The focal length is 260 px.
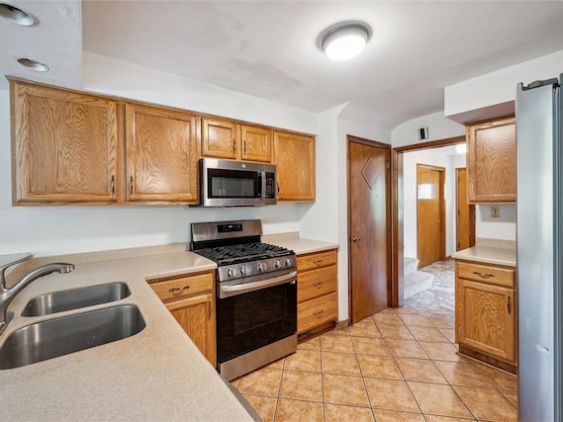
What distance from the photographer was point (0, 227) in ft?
5.37

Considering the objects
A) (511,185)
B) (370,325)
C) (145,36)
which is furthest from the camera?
(370,325)

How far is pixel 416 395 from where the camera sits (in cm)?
188

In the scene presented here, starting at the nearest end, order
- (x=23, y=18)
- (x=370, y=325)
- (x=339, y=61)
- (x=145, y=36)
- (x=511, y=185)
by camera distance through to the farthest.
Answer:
(x=23, y=18) → (x=145, y=36) → (x=339, y=61) → (x=511, y=185) → (x=370, y=325)

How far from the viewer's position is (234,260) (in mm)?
1987

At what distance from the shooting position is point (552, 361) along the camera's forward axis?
3.73 ft

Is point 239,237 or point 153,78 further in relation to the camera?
point 239,237

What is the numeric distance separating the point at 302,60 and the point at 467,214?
5788 mm

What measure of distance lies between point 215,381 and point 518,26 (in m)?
2.36

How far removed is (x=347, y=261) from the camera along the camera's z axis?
9.59ft

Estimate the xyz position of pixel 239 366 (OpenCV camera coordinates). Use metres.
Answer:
(-0.32, 1.20, 2.01)

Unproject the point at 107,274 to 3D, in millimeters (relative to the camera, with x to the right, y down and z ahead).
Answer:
(-1108, 402, 1611)

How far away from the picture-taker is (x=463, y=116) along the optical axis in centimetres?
235

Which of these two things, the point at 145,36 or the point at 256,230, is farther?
the point at 256,230

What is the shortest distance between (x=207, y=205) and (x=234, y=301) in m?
0.79

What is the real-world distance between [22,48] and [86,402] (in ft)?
5.11

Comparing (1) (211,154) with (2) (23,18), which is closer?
(2) (23,18)

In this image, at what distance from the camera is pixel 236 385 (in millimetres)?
1952

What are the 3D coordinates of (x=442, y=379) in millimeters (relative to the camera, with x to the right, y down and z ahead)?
(1215, 1282, 2060)

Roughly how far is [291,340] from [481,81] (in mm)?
2658

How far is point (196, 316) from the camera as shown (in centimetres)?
182

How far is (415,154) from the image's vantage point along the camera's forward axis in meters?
4.96

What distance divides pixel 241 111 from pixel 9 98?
1573 mm
